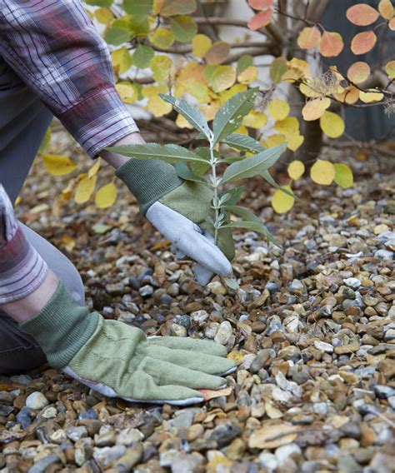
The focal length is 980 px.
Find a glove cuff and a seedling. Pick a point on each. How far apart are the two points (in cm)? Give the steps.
Glove cuff: at (62, 327), depth ≈ 114.1 cm
Seedling: at (212, 157), depth ≈ 126.5 cm
Offset across the image ≈ 27.4 cm
Depth offset = 126.5 − 114.1 = 12.4 cm
Total distance = √(offset across the image² + depth offset²) = √(27.4² + 12.4²) = 30.1 cm
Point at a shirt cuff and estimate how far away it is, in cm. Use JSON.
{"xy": [98, 121], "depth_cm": 127.8}
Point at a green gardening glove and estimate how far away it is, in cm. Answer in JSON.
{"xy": [126, 355], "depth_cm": 113.5}
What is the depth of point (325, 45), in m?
1.470
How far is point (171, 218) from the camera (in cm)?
124.9
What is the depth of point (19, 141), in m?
1.360
